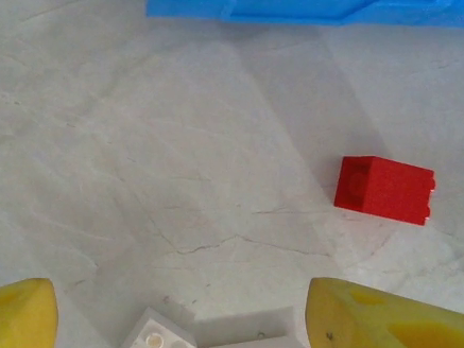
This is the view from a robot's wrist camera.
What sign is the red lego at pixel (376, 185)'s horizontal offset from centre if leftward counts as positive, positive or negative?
negative
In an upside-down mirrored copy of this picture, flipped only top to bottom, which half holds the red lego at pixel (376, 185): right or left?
right
